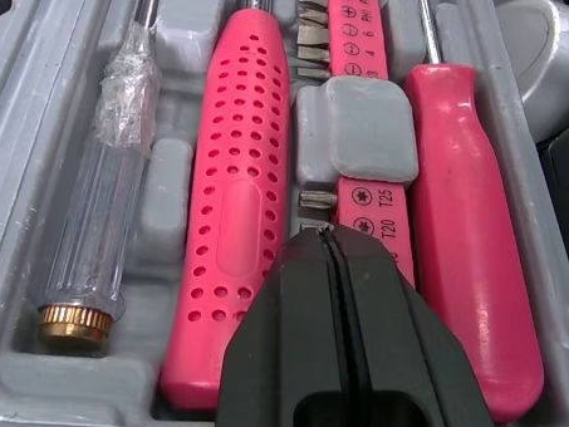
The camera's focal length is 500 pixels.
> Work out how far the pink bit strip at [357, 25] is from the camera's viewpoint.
13.2 centimeters
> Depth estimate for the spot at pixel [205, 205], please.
10.1 centimeters
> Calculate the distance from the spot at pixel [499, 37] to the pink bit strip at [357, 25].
3.8 centimeters
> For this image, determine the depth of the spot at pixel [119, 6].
12.3 centimeters
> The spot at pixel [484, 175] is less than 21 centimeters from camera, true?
Yes
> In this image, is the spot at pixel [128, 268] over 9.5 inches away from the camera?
No
